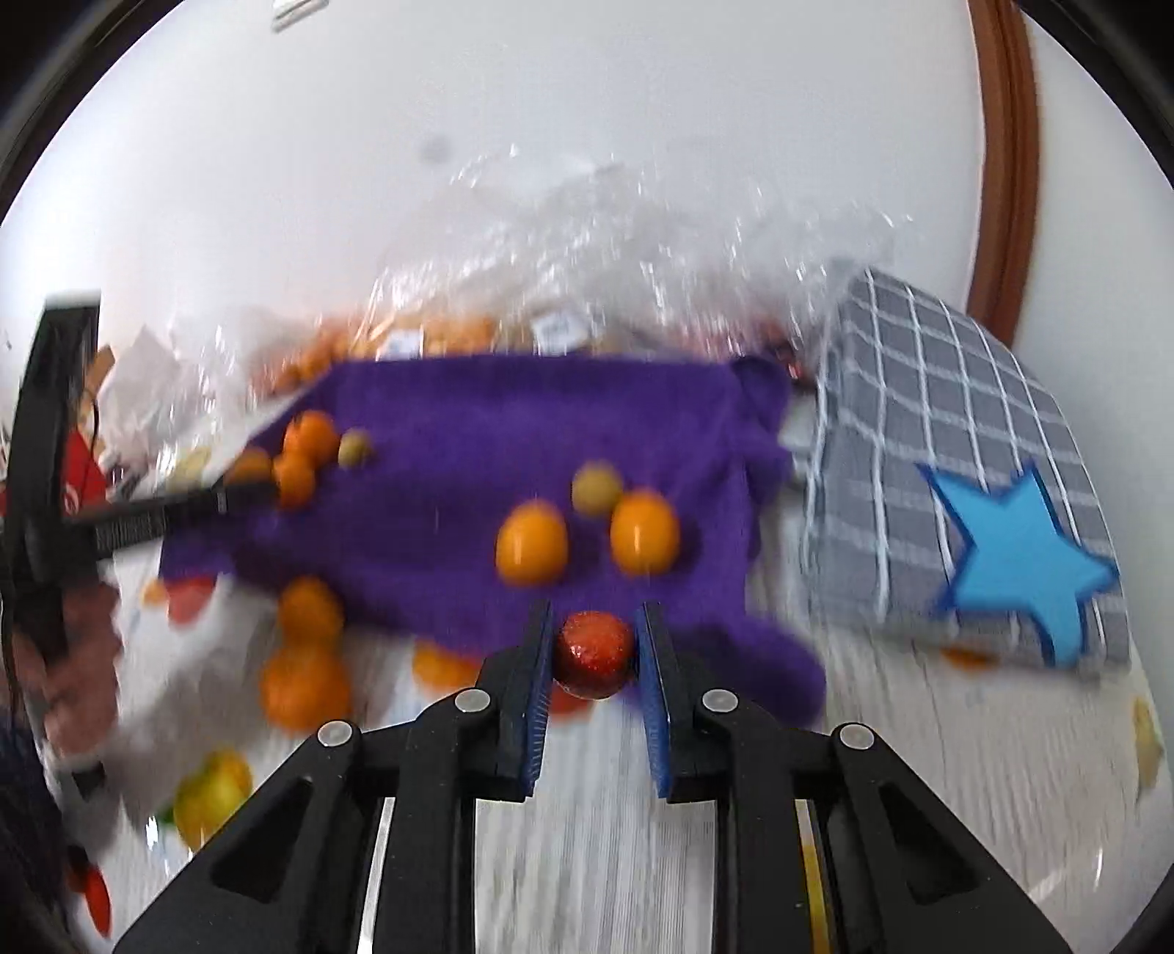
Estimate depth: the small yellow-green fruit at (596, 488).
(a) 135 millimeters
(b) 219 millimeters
b
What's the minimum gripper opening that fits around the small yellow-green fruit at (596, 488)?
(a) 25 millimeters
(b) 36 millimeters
a
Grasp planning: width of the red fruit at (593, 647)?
19 millimeters
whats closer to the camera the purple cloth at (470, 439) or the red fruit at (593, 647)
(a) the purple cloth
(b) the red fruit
b
